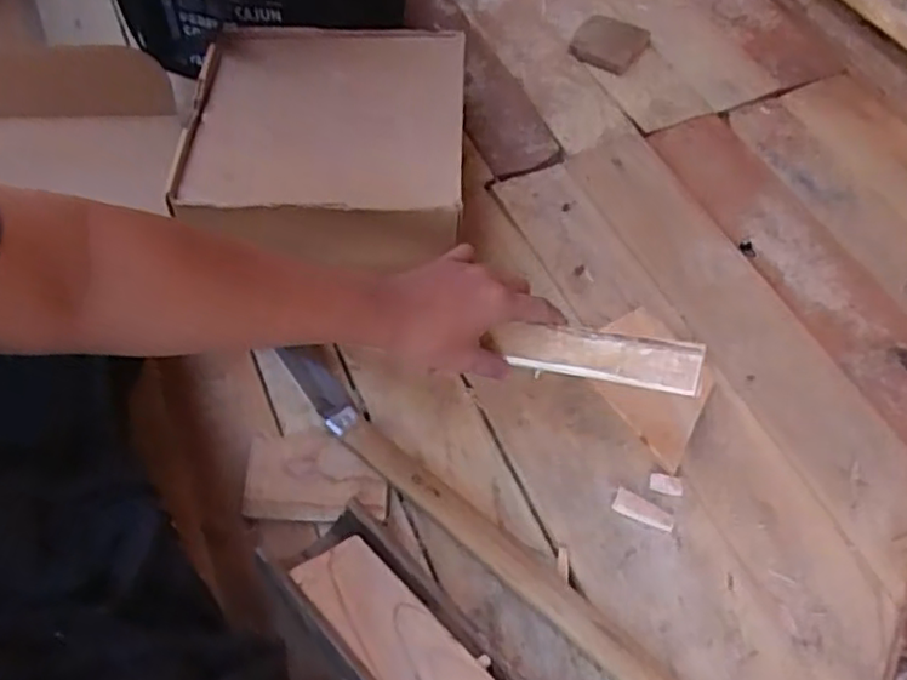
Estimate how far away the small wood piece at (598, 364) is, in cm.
59.5
